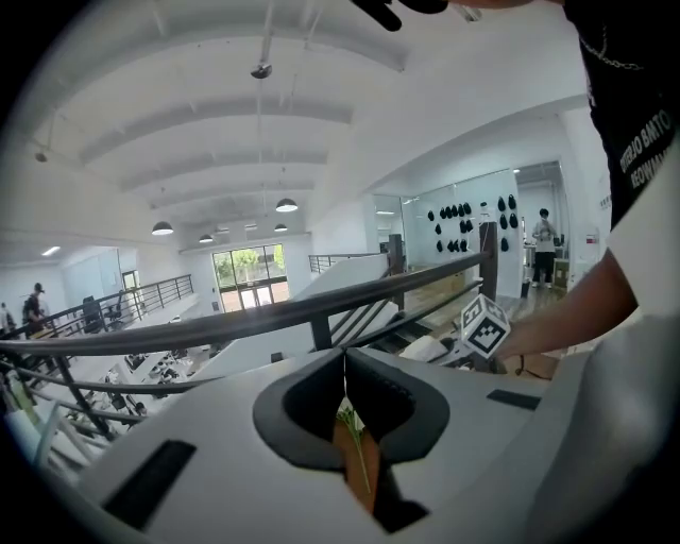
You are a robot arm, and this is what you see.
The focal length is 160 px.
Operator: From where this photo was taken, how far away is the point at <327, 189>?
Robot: about 13.6ft
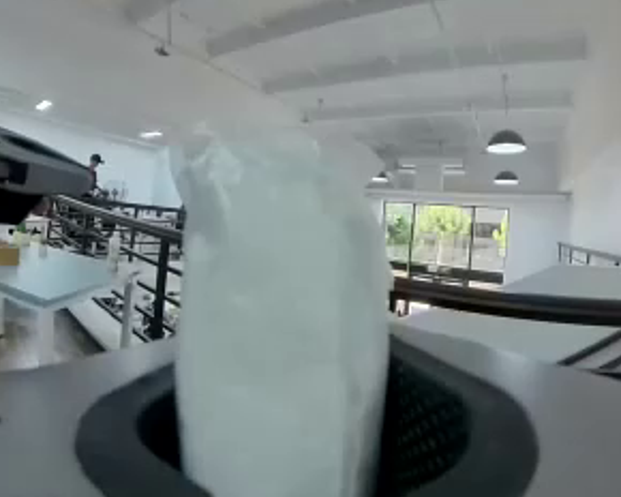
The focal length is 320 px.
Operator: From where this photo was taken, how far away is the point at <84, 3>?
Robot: about 9.6ft
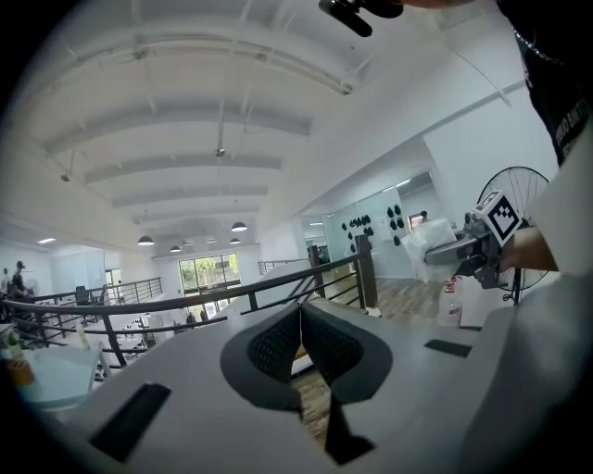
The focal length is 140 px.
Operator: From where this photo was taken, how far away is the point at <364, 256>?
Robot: about 6.2ft
